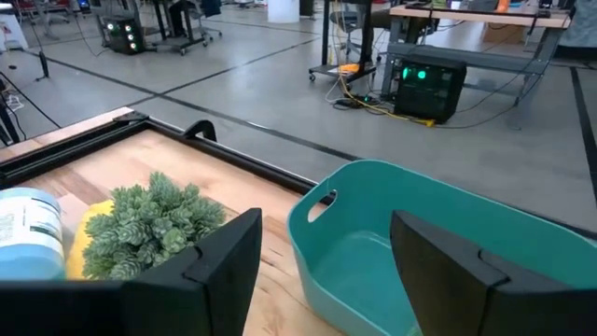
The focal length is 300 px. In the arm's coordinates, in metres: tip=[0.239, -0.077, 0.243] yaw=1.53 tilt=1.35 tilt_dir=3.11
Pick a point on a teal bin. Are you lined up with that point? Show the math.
Teal bin: pixel (485, 217)
Going straight down, the gripper lands: below the picture
Gap right in the picture ≈ 0.199 m
Gap up in the picture ≈ 0.179 m
Picture right, in the arm's axes = (cos(yaw), sin(yaw)) = (cos(1.53), sin(1.53)) = (0.041, 0.999)
Picture up, in the arm's axes = (-sin(yaw), cos(yaw)) = (-0.999, 0.041)
Move = gap right × picture right + gap up × picture up = 0.199 × (0.041, 0.999) + 0.179 × (-0.999, 0.041) = (-0.171, 0.206) m
New position = tip + move = (0.239, -0.077) + (-0.171, 0.206) = (0.068, 0.129) m
Length of the move = √((-0.171)² + 0.206²) = 0.268 m
Lined up (within 0.02 m)? 0.268 ≥ 0.02, so no
